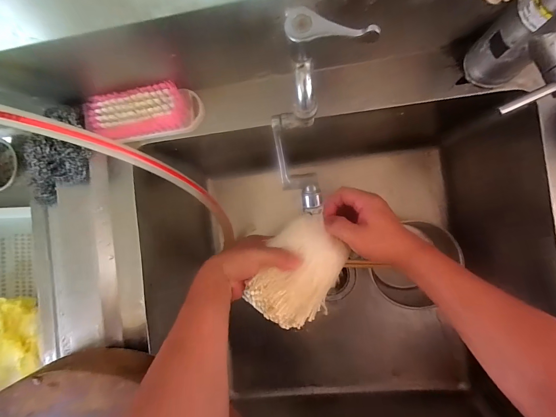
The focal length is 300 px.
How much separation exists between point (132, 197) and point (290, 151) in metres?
0.321

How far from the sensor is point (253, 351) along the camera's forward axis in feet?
2.197

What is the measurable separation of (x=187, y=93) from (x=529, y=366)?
457 mm

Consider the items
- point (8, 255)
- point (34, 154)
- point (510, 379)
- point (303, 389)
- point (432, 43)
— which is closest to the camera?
point (510, 379)

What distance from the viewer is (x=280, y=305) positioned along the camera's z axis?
1.237 ft

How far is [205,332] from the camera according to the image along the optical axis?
0.316m

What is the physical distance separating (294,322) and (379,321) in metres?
0.388

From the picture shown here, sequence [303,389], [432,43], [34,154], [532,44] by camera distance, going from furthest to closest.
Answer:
[303,389] > [34,154] > [432,43] > [532,44]

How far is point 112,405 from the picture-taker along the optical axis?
0.346 metres

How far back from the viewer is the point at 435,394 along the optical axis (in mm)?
602

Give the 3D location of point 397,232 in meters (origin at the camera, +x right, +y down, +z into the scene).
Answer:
(0.138, 0.028, 0.346)

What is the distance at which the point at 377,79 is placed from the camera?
14.22 inches

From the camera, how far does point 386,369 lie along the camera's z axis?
0.651 meters

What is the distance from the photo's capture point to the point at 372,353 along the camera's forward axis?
669 millimetres

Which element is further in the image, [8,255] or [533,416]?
[8,255]

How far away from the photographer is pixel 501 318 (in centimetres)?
28.1

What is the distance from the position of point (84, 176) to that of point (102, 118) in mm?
77

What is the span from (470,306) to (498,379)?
3.00 inches

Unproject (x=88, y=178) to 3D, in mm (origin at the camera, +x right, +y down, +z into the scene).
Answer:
(-243, -39, 383)

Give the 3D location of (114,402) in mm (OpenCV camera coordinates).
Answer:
(-190, 225, 346)

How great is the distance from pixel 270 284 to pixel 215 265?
0.244ft

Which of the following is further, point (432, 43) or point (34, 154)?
point (34, 154)

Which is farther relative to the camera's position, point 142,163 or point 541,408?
point 142,163
